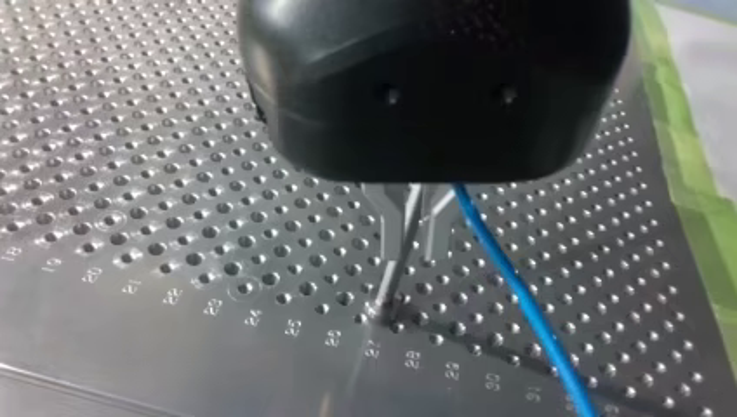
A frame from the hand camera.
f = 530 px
### Depth reading at pixel <165, 35>?
(A) 16.4 inches
(B) 26.8 inches
A

### Depth reading at pixel <117, 119>?
(A) 3.8 inches
(B) 13.4 inches
(C) 7.1 inches
(D) 25.0 inches
B

### Depth reading at pixel <664, 254>?
(A) 7.3 inches
(B) 13.6 inches
B

### Depth reading at pixel <138, 344>?
(A) 4.9 inches
(B) 2.6 inches
(C) 9.3 inches
C

### Depth reading at pixel <101, 324>?
(A) 9.4 inches
(B) 5.7 inches
(C) 15.4 inches
(D) 3.5 inches
A

### Depth reading at pixel <393, 284>?
(A) 21.2 inches
(B) 10.1 inches
B

### What distance is pixel <631, 112> from the camera at?
(A) 18.6 inches
(B) 11.7 inches
A

